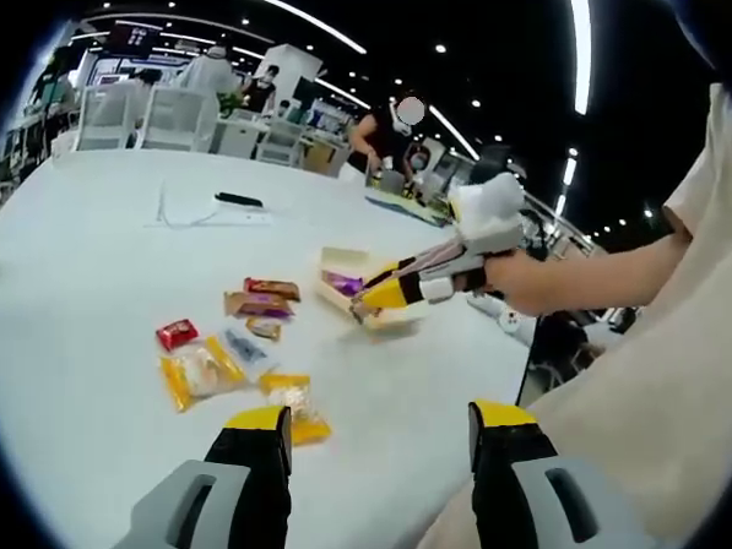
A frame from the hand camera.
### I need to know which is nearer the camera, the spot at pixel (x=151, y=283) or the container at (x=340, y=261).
The spot at pixel (x=151, y=283) is closer.

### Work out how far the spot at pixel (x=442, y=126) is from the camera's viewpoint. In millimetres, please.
It's roughly 4556 millimetres from the lens.

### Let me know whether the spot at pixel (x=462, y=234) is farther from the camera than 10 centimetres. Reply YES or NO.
YES

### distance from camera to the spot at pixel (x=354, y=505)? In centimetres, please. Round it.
15 centimetres from the camera.

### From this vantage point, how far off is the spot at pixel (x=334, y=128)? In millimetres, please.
The camera is 4773 millimetres from the spot at pixel (x=334, y=128).

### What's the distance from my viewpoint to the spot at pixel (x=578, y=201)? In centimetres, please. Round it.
377 centimetres.

